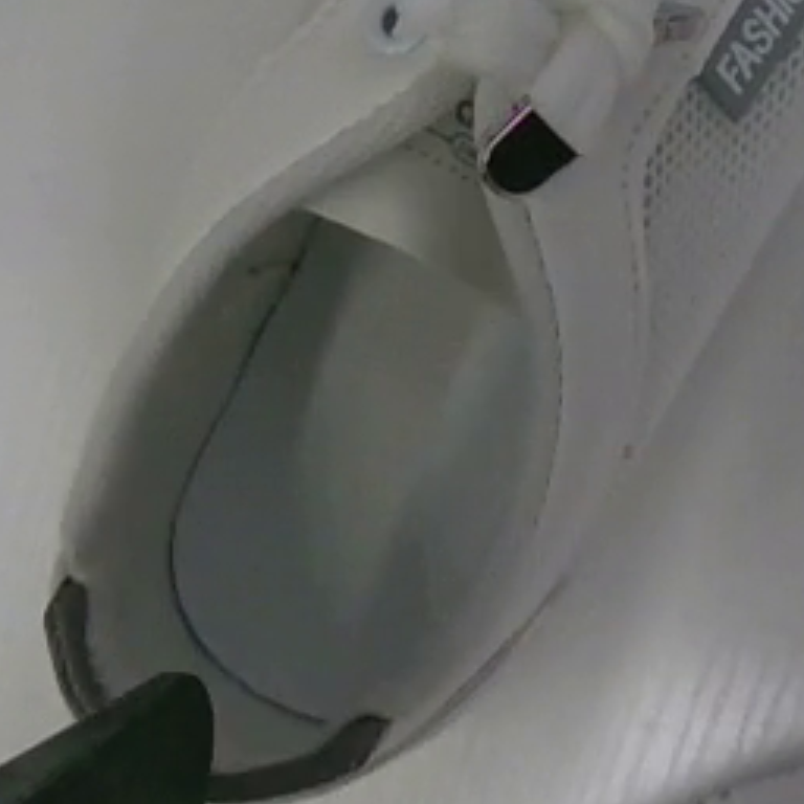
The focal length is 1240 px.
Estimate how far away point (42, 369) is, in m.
0.226
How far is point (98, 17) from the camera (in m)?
0.216
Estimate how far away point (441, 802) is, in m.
0.236
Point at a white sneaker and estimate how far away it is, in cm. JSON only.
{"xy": [384, 394], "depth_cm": 22.5}
